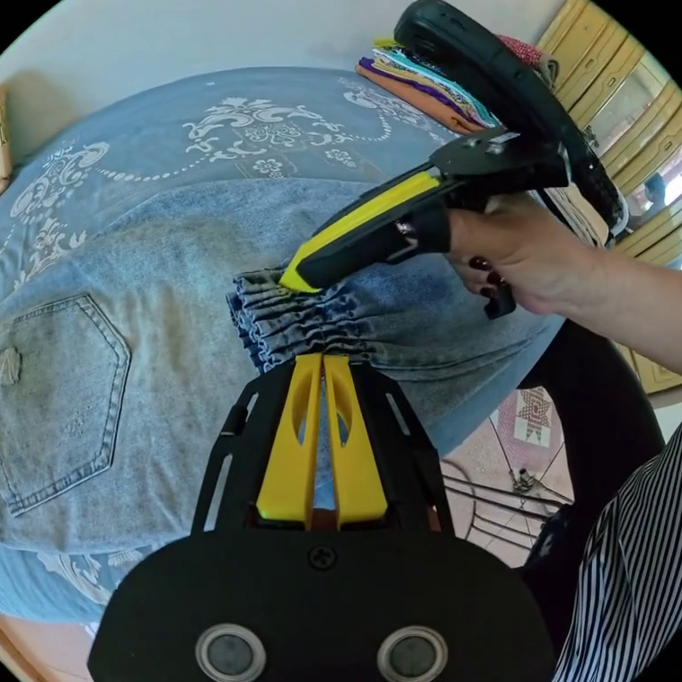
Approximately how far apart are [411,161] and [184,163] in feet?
1.516

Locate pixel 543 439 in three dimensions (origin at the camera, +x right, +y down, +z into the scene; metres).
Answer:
(1.276, 0.568, 1.198)

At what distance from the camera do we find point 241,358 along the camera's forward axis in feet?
0.795

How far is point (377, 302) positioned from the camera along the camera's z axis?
0.273m

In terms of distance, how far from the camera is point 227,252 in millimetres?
276

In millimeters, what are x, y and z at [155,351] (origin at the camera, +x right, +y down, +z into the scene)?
(-192, 7, 217)

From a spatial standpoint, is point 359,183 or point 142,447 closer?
point 142,447

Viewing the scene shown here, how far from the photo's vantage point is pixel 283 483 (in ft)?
0.207

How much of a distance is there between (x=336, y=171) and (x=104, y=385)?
47.4 cm

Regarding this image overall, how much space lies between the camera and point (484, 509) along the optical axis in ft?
3.220

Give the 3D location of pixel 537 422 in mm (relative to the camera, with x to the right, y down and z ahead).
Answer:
(1224, 461, 1227)

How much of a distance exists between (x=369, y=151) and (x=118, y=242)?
1.619 feet

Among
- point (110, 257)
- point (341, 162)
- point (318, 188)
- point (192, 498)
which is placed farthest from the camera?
point (341, 162)

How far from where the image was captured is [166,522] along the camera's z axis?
0.151 m

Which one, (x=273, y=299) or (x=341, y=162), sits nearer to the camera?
(x=273, y=299)

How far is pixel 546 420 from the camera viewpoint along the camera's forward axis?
125.8cm

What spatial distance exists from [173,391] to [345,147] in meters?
0.538

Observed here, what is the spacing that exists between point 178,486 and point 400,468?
215 mm

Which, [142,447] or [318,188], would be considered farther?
[318,188]

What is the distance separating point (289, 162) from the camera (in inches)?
15.19

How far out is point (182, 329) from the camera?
0.773 ft

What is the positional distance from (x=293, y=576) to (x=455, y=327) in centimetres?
30.9

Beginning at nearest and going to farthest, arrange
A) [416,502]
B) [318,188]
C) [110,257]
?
1. [416,502]
2. [110,257]
3. [318,188]
